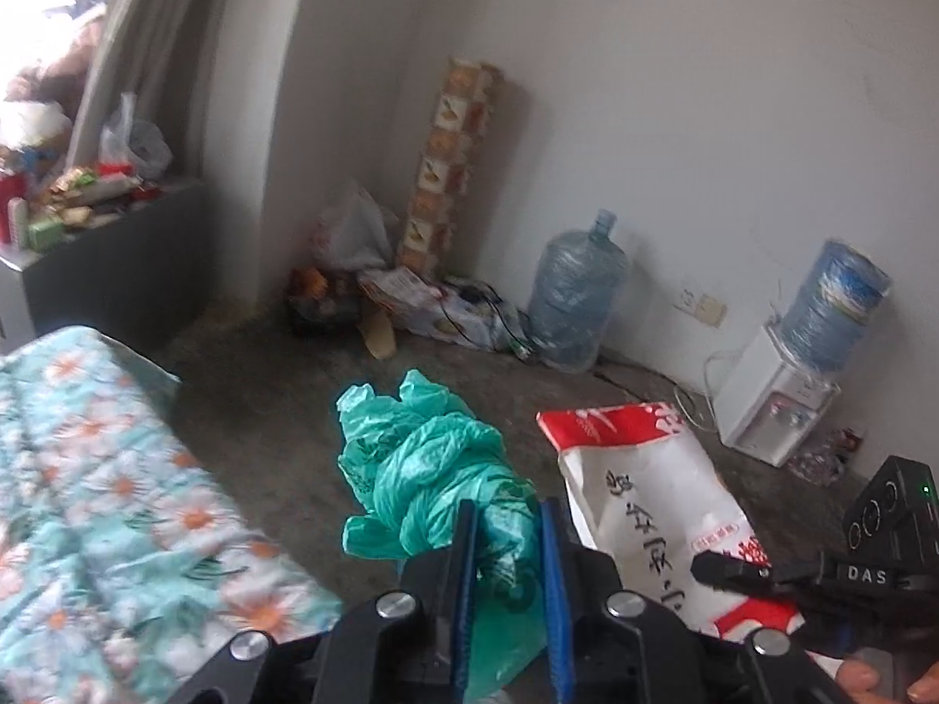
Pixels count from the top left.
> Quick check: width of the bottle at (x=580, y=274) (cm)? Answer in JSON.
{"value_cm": 25.1}
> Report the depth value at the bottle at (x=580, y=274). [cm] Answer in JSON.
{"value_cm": 132.4}
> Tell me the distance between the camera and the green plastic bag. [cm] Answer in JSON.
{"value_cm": 12.6}
